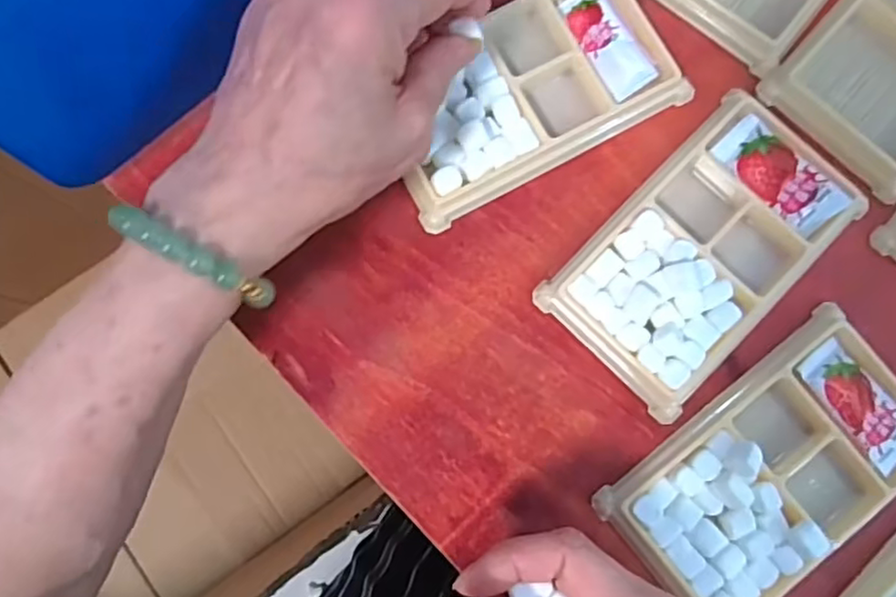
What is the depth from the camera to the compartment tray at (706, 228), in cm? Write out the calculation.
Edge pixels: (807, 144), (601, 361)
Physical span across the line of sight ≈ 13.1 cm
Span in pixels = sqrt((807 - 601)^2 + (361 - 144)^2) = 299 px
Focal length ≈ 660 px
Distance from the camera = focal length * physical span / span in pixels = 660 * 13.1 / 299 = 28.9 cm
